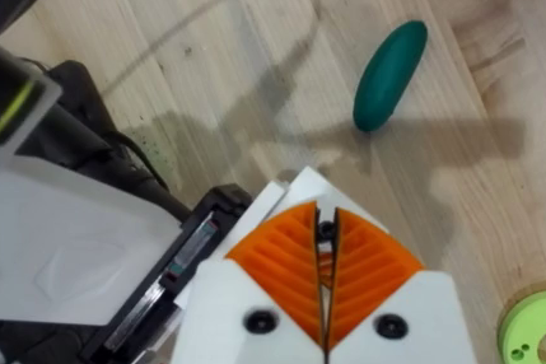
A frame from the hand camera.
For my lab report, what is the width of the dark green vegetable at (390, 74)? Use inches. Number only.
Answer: 1.3
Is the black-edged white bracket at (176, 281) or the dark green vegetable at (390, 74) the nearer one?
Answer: black-edged white bracket
